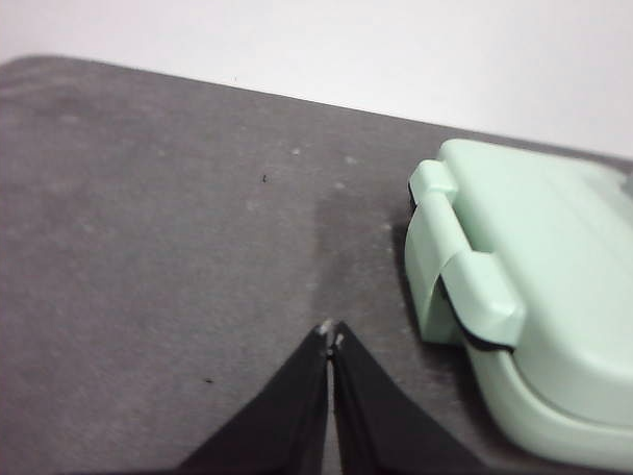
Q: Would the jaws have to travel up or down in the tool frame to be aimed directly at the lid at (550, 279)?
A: down
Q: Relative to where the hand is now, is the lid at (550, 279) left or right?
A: right
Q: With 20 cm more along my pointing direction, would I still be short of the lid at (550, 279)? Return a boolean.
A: false
